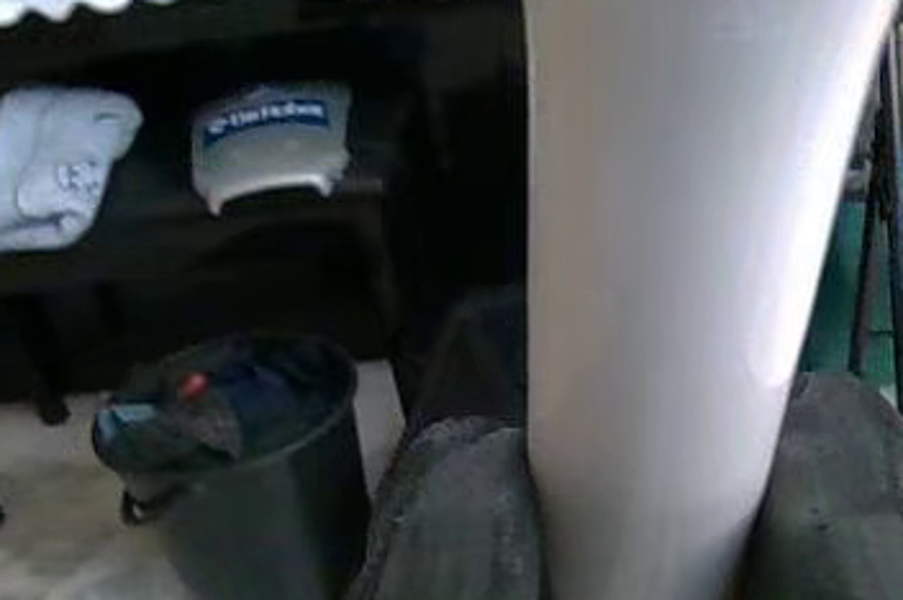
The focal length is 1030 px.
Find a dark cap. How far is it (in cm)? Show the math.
Location: (275, 144)
Endpoints: (190, 157), (347, 131)
Span in pixels = sqrt((347 - 190)^2 + (157 - 131)^2) = 159 px
Real span ≈ 16.7 cm
Distance = focal length * real span / span in pixels = 1030 * 16.7 / 159 = 108.2 cm
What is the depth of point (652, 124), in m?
0.063
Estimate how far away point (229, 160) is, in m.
1.063
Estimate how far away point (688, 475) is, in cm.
7.8
